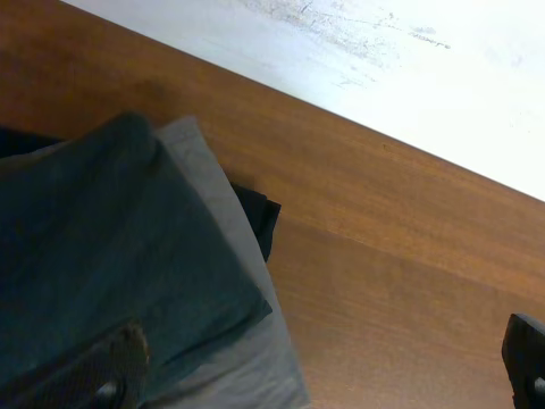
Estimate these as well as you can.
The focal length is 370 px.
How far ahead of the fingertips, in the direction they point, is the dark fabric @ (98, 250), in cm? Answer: approximately 13 cm
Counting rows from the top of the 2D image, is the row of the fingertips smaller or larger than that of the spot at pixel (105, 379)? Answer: smaller
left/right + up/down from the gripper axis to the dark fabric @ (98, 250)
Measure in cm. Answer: 15 cm left; 6 cm down
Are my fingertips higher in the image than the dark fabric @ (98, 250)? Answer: no
